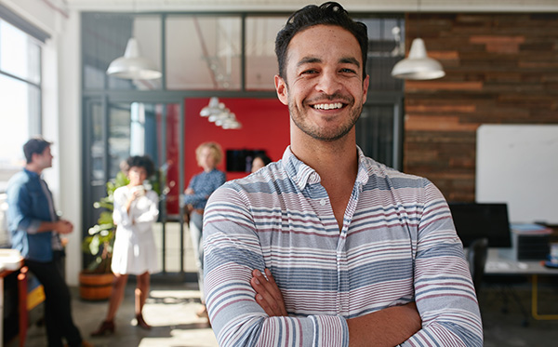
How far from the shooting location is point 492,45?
5.56 m

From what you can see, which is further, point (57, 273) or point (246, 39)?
point (246, 39)

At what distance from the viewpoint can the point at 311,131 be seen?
1266 millimetres

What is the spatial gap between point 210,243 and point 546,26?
5.89 m

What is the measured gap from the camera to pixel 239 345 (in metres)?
1.03

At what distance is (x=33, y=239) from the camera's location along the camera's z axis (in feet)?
11.4

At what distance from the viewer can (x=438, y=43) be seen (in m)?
5.59

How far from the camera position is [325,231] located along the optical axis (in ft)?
3.95

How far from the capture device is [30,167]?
3555mm

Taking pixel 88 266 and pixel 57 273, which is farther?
pixel 88 266

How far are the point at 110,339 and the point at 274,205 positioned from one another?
3484 mm

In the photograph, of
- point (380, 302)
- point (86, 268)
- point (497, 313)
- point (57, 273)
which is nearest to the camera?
point (380, 302)

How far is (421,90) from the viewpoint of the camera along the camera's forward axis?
5.63 m

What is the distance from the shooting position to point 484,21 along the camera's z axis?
555 cm

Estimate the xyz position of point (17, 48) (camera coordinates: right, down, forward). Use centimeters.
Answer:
(-273, -130, 475)

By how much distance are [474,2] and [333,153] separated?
5063mm

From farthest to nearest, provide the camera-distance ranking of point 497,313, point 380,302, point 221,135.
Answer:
point 221,135 → point 497,313 → point 380,302

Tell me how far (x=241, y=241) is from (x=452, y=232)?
597mm

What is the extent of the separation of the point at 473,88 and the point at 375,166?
480cm

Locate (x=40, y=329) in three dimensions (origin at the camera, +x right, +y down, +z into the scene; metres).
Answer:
(-2.24, 1.47, 4.29)

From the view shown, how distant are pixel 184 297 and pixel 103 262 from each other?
1018 mm

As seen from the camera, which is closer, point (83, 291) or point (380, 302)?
point (380, 302)

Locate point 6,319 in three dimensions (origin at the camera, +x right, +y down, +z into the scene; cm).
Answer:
(-217, 116, 363)
